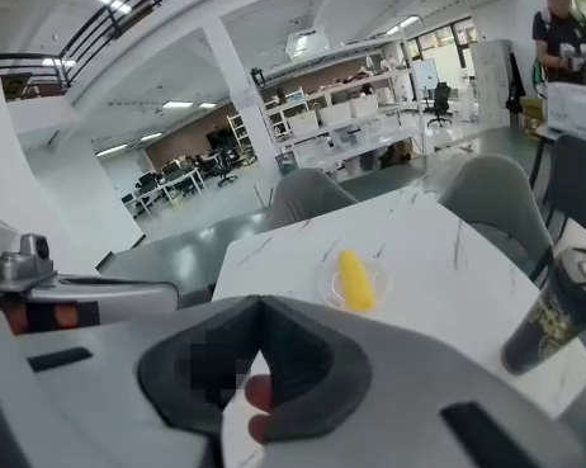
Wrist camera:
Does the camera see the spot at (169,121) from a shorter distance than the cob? No.
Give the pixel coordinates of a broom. I don't see the broom anywhere in the frame.
